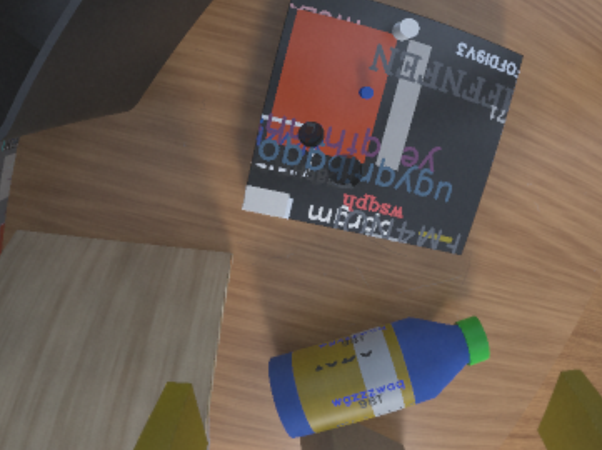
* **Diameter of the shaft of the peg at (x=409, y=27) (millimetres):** 9 mm
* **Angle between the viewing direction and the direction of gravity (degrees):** 18 degrees
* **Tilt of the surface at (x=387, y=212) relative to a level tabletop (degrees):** 0 degrees
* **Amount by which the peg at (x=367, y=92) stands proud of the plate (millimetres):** 8 mm
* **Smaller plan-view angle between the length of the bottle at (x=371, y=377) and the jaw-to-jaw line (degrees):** 16 degrees
